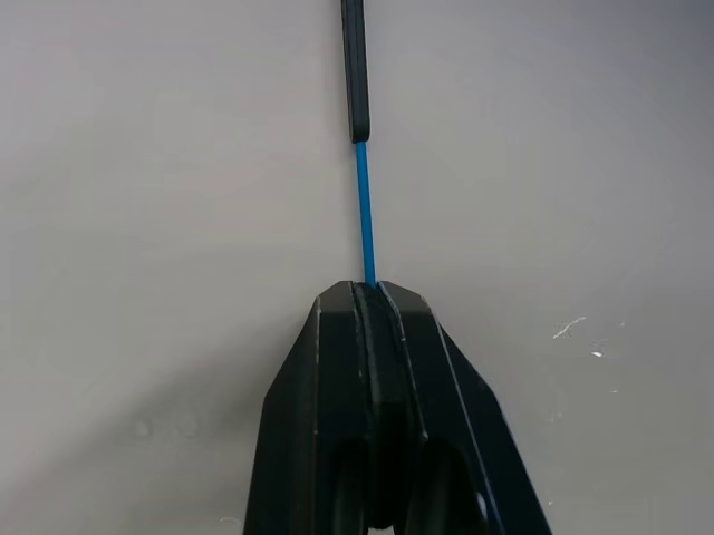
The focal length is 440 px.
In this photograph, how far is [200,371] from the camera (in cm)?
9.3

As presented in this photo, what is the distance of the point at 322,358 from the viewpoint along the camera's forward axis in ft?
0.21

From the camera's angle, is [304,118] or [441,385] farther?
[304,118]

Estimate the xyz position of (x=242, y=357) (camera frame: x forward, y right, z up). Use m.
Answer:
(0.094, -0.025, -0.019)

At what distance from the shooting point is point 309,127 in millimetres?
96

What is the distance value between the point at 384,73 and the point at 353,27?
0.01 m

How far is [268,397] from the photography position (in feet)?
0.23

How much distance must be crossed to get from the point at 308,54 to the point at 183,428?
0.281ft

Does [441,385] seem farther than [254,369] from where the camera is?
No

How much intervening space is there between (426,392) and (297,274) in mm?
46

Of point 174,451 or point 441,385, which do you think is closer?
point 441,385

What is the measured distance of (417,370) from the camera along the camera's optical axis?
0.208 feet

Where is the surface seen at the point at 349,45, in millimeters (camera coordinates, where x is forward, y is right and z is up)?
(93, -1, 48)

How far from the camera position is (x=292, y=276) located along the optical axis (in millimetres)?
97

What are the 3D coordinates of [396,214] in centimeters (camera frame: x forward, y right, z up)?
(10.3, 0.9, 1.3)

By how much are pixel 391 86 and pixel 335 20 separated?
0.061 ft

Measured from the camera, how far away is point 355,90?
94 millimetres

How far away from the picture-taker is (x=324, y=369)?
62 mm

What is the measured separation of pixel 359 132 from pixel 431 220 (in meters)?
0.03

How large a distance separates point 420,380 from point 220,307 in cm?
5.1

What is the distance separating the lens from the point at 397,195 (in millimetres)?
103
